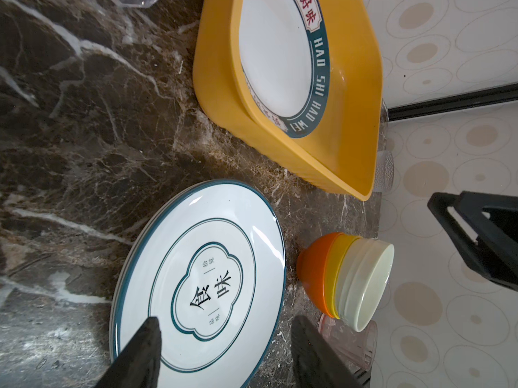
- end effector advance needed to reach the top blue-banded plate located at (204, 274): 0.10 m.
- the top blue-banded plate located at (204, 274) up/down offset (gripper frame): 0.07 m down.
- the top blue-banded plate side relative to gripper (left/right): Left.
